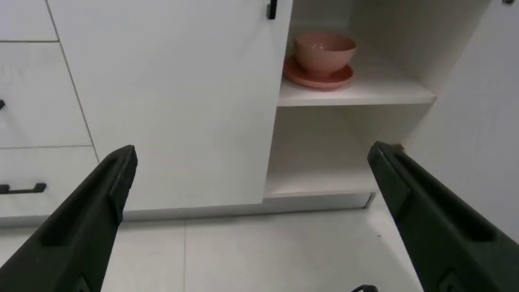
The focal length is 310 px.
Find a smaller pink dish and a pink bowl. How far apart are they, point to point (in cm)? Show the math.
Smaller pink dish: pixel (295, 74), depth: about 69.3 cm
Pink bowl: pixel (322, 56), depth: about 66.0 cm
Gap in the image plane: about 6.0 cm
Depth gap = 69.3 - 66.0 = 3.3 cm
Straight-line distance = sqrt(gap in the image plane^2 + depth gap^2) = sqrt(6.0^2 + 3.3^2) = 6.8 cm
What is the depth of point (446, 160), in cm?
67.0
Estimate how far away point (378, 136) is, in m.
0.879
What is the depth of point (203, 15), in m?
0.502
